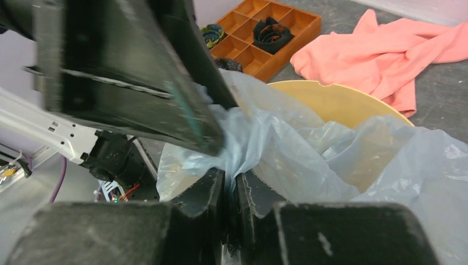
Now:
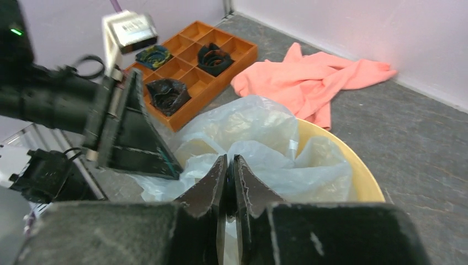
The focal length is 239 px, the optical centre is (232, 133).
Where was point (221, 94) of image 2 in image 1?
[279, 73]
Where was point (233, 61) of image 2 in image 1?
[293, 36]
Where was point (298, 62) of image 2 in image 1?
[373, 32]
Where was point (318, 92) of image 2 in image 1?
[400, 67]
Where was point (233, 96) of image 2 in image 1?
[292, 75]
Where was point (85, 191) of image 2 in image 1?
[143, 172]
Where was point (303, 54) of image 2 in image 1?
[379, 23]
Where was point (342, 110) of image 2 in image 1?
[433, 89]
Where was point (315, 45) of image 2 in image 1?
[395, 11]
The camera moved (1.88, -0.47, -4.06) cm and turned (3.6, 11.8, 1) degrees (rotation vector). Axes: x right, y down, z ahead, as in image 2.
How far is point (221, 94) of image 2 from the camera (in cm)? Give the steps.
Match in image 1: (279, 73)
Lens distortion: small
Corrected for the turn = (279, 73) rotated by (-3.6, -11.8, -1) degrees = (228, 89)
Shift in x = 228 − 221 = 7 px, too small to triangulate
Depth by eye ≈ 65.9 cm
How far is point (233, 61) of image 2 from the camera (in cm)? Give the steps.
Match in image 1: (293, 36)
Lens distortion: small
Corrected for the turn = (293, 36) rotated by (-3.6, -11.8, -1) degrees = (240, 55)
Shift in x = 240 − 233 = 7 px, too small to triangulate
Depth by eye ≈ 65.3 cm
